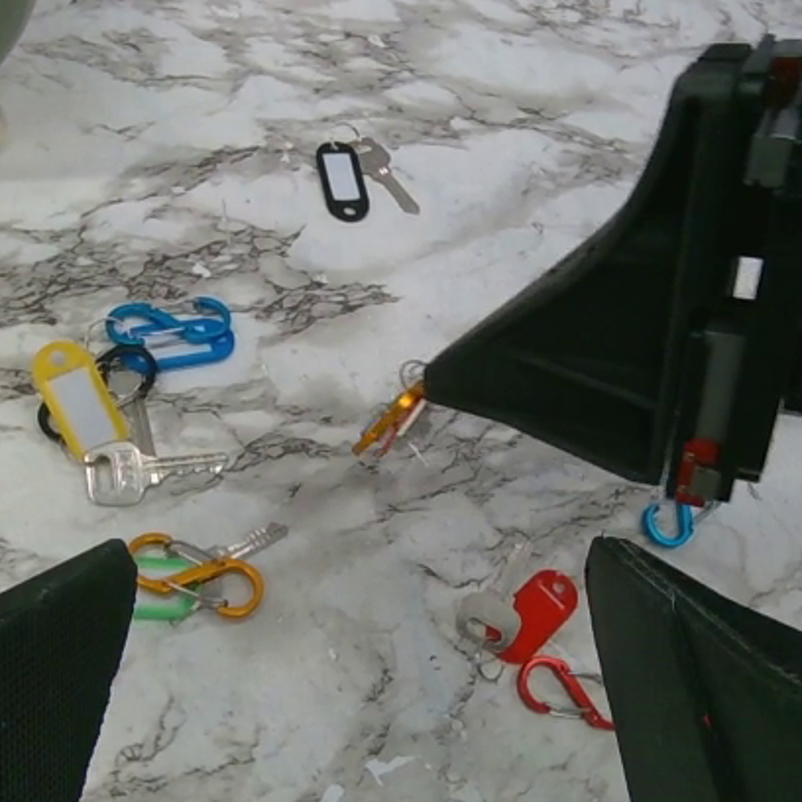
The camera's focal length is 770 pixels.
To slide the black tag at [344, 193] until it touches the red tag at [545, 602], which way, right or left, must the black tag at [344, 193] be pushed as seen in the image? right
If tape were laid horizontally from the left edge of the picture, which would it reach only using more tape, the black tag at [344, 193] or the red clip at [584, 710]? the red clip
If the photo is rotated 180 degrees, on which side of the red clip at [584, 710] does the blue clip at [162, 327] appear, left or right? right
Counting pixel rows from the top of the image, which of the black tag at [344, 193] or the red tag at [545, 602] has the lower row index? the black tag
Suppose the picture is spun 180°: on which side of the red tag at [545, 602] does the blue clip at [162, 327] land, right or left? right
